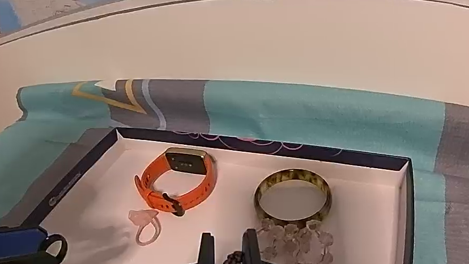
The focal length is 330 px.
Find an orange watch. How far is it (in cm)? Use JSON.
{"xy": [184, 160], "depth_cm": 29.7}
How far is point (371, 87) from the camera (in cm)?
28.9
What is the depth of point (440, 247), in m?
0.19
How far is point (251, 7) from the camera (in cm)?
29.5
